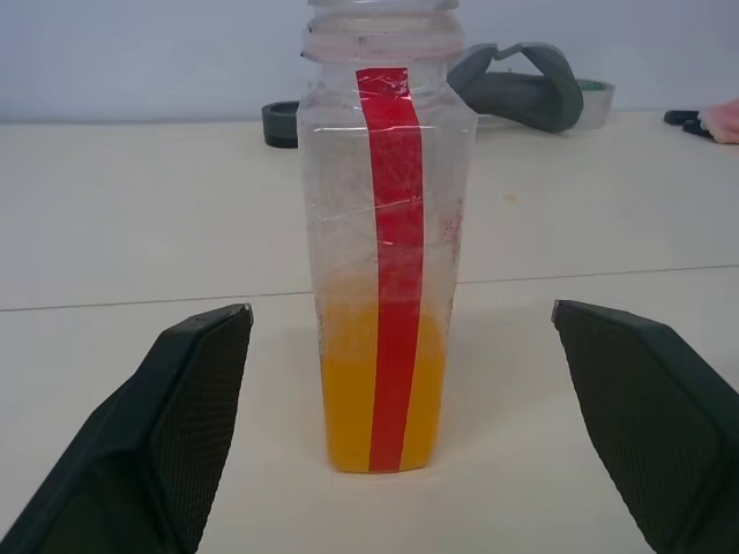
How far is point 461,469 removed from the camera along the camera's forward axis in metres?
0.174

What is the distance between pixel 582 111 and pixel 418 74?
1.735ft

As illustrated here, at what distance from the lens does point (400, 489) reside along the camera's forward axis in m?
0.167

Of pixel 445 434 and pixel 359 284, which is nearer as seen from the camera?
pixel 359 284

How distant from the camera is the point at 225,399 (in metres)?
0.083

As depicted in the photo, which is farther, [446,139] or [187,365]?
[446,139]

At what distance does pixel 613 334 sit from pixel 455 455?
0.116 m

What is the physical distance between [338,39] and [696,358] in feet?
0.319

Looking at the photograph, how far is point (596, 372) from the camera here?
86mm

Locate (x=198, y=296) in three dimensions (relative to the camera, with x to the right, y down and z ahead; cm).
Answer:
(-10.2, 1.0, 26.9)

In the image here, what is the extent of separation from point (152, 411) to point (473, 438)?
15.2 cm

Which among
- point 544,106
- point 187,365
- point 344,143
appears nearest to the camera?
point 187,365

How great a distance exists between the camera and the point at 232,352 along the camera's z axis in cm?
8.9

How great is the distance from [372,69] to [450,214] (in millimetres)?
40

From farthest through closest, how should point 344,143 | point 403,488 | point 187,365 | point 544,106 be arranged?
point 544,106
point 403,488
point 344,143
point 187,365

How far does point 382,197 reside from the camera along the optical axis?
0.372 ft

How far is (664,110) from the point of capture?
0.647 meters

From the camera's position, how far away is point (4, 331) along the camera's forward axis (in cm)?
24.3

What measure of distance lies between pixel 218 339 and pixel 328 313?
0.179 ft

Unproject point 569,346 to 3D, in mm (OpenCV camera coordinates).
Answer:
(43, 14, 98)

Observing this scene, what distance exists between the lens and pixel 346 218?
0.383 feet

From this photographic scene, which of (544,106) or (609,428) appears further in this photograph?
(544,106)

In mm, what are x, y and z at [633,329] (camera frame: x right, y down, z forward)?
(44, 8, 75)
